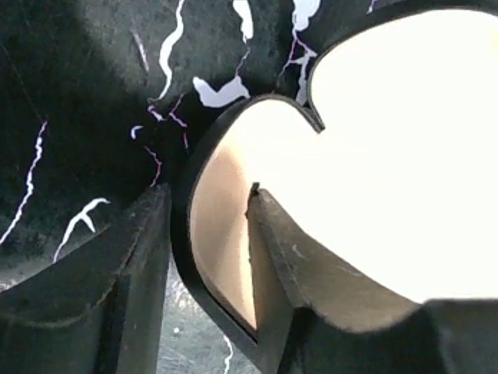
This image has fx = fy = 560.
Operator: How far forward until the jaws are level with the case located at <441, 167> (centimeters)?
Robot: The case located at <441, 167>: 1.3 cm.
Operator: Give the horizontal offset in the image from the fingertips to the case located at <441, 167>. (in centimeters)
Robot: 6.7 cm to the right, roughly.
